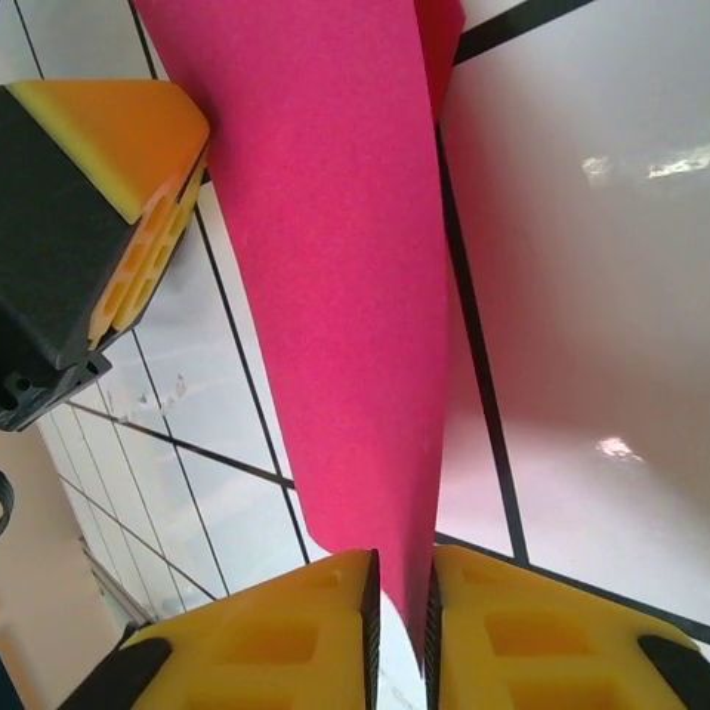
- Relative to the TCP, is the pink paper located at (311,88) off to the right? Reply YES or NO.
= NO
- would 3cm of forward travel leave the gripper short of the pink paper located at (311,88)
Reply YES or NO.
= YES
